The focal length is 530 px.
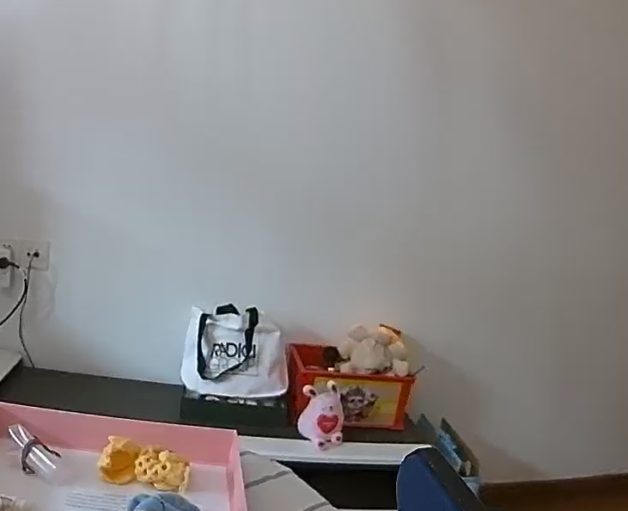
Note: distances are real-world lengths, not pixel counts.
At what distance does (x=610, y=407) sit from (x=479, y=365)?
770 mm

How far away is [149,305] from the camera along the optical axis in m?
1.431

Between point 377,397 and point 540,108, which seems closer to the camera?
point 377,397

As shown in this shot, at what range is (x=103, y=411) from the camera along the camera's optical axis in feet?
3.982

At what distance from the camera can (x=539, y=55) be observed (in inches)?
64.48

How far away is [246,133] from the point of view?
1438 mm

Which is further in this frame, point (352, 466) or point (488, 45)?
point (488, 45)

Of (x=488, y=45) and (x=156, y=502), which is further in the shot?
(x=488, y=45)

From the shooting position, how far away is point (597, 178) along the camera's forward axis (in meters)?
1.742

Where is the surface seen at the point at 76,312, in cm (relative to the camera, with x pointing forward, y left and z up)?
(138.7, 66.7, -15.9)

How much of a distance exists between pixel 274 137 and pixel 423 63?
1.744ft

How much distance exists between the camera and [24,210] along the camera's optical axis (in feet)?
4.319

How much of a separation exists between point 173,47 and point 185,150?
11.69 inches

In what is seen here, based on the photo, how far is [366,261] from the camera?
1558 mm

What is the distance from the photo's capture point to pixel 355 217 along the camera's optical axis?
5.035ft

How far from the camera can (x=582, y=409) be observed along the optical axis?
1.858 m

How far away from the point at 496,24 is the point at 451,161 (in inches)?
20.45

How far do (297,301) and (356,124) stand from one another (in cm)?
53.9

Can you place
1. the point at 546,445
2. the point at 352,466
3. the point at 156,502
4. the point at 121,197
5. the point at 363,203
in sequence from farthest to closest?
the point at 546,445 → the point at 363,203 → the point at 121,197 → the point at 352,466 → the point at 156,502

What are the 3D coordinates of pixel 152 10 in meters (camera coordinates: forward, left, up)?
(1.339, 0.416, 0.702)

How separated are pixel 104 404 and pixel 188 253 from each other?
474mm

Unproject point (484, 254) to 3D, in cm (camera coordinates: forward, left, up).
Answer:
(164.9, -55.3, 1.2)

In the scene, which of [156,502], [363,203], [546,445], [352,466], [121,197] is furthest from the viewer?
[546,445]
